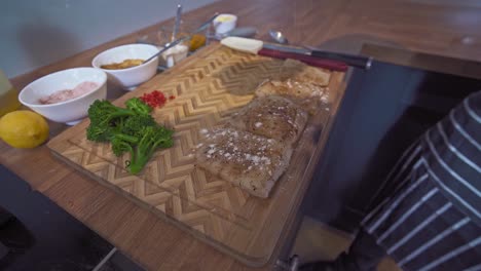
| the seasoned fish fillet at column 243, row 158 distance to camera | 397 mm. |
| dist the seasoned fish fillet at column 243, row 158 to the wooden cutting board at column 176, row 165 | 93 mm. |
| measured distance the spot at pixel column 22, row 70 to the spot at pixel column 255, row 175 | 527 mm. |
| closer: the wooden cutting board at column 176, row 165 or the spot at pixel column 201, row 207 | The spot at pixel column 201, row 207. |
